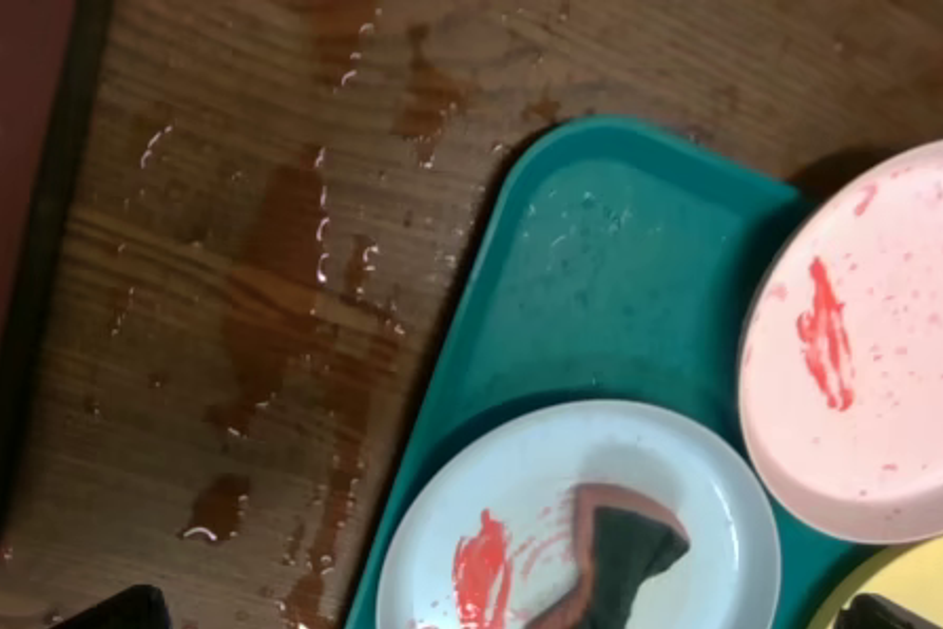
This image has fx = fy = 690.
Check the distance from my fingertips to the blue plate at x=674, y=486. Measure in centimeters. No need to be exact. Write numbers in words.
Twenty-four centimetres

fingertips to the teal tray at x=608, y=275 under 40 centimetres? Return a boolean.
True

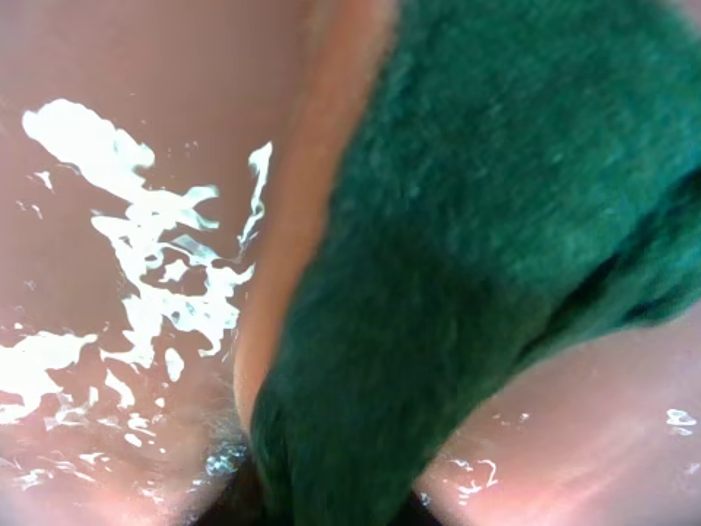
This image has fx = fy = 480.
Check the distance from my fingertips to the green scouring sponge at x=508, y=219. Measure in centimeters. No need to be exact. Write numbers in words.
Six centimetres

